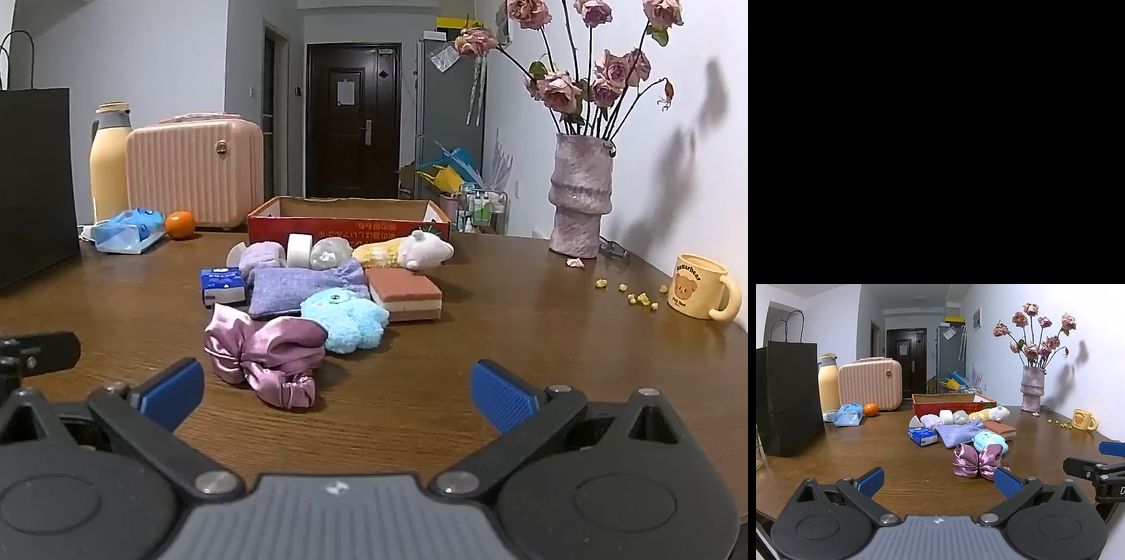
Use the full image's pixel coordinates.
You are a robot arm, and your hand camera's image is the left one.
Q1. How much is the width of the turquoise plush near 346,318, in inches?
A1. roughly 3.5 in

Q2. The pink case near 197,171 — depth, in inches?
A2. roughly 32.3 in

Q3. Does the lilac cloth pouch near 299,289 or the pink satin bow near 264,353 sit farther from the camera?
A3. the lilac cloth pouch

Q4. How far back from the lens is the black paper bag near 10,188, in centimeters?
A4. roughly 50.8 cm

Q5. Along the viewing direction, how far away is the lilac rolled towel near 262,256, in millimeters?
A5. roughly 543 mm

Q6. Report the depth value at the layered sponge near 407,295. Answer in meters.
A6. roughly 0.444 m

